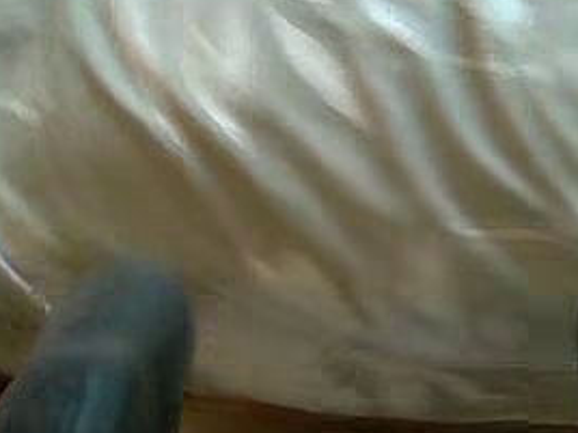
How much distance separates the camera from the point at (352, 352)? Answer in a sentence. The depth of the point at (352, 352) is 34.6 cm.
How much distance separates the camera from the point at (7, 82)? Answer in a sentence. The depth of the point at (7, 82) is 30.4 cm.
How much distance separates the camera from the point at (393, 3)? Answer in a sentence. The depth of the point at (393, 3) is 29.3 cm.
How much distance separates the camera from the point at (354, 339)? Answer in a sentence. The depth of the point at (354, 339) is 33.6 cm.
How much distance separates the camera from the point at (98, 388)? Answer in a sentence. The depth of the point at (98, 388) is 6.8 cm.
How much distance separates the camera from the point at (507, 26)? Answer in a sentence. The depth of the point at (507, 26) is 28.8 cm.
